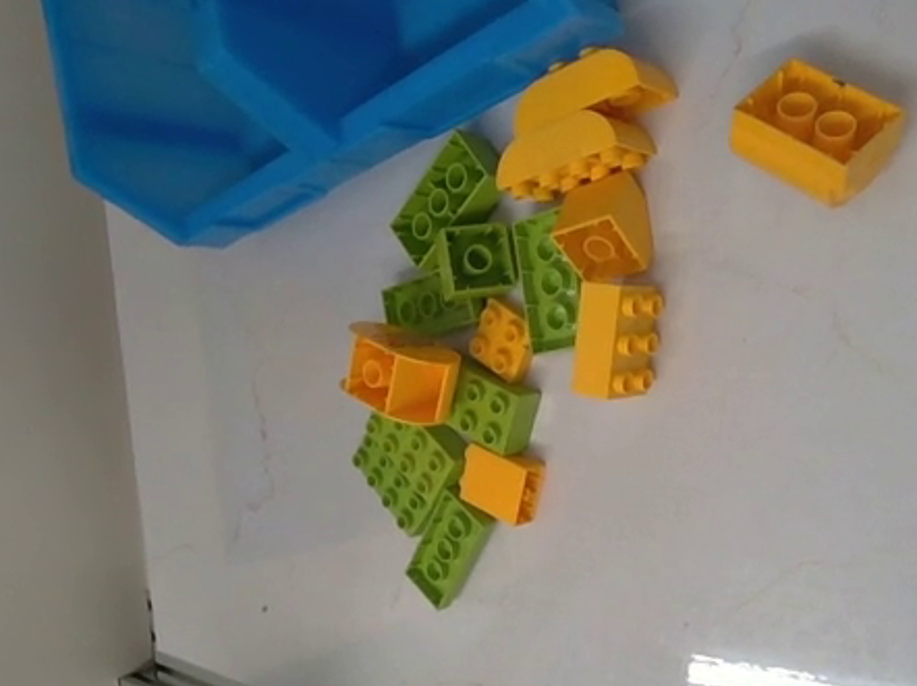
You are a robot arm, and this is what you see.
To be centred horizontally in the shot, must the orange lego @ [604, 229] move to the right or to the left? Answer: left
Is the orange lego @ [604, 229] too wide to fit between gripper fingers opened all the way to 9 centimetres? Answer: no
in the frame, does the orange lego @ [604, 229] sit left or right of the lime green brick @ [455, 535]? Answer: right
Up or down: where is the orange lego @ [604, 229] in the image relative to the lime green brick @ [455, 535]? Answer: up
